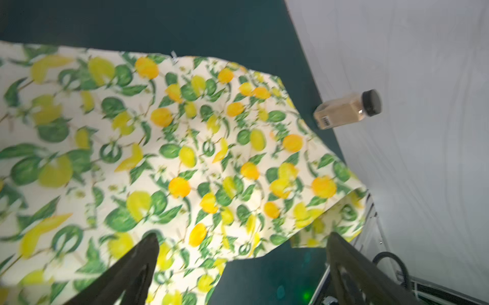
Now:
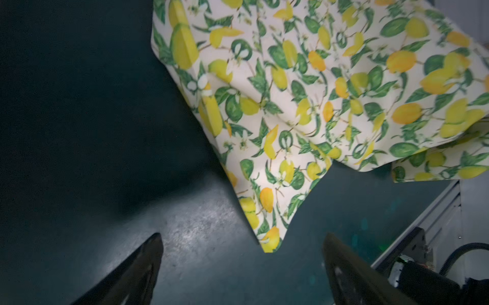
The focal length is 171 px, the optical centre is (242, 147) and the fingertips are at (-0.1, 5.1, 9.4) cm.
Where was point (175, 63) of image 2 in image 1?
out of view
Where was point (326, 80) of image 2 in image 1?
[190, 206]
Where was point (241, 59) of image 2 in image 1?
[65, 253]
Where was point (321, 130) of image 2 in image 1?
[193, 258]
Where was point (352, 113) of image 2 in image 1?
[224, 225]
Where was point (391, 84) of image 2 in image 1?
[252, 186]
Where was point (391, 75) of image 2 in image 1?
[249, 181]
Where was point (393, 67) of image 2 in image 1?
[247, 175]
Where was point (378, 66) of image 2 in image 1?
[236, 176]
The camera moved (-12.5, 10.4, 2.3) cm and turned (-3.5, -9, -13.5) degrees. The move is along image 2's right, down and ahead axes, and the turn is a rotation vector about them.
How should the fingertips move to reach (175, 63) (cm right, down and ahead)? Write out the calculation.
Match in image 1: out of view, so can't triangulate
Depth ≈ 12.2 cm
Right of the camera ≈ -4.7 cm
Down from the camera ≈ -5.6 cm
Offset = (right, down, depth) − fingertips = (-4.7, -5.6, 12.2) − (-0.1, 5.1, 9.4) = (-4.6, -10.7, 2.8) cm
Between the fingers? no
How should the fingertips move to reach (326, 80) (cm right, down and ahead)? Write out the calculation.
Match in image 1: (190, 206)
Lens distortion: small
Corrected for the turn = (190, 206) rotated by (3.5, 9, 13.5) degrees = (208, 183)
Disparity in x = 208 − 326 = -118 px
Pixels from centre = 208 − 242 = -34 px
Depth = (focal length × move right − pixels from centre × move ahead) ÷ disparity = (171 × (-12.5) − (-34) × 2.3) ÷ (-118) = (-2137.5 − (-78.2)) ÷ (-118) = -2059.3 ÷ (-118) = 17.5 cm
Right of the camera ≈ 8.6 cm
Down from the camera ≈ -6.3 cm
Offset = (right, down, depth) − fingertips = (8.6, -6.3, 17.5) − (-0.1, 5.1, 9.4) = (8.7, -11.4, 8.1) cm
Between the fingers? no
